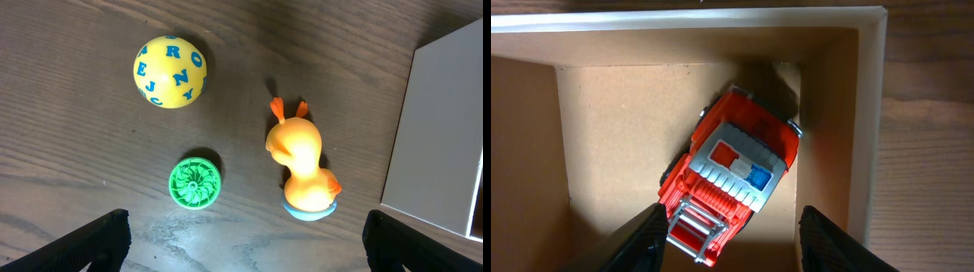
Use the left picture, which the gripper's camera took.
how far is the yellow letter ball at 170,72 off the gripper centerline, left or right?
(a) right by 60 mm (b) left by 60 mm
b
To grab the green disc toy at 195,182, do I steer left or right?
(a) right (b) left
b
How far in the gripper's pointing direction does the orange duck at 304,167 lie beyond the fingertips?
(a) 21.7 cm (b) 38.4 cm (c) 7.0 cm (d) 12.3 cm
d
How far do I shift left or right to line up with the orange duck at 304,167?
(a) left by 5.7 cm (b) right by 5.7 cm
b
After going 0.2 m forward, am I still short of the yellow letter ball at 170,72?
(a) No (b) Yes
a
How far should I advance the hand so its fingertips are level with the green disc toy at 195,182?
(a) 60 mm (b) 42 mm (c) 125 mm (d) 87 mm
c
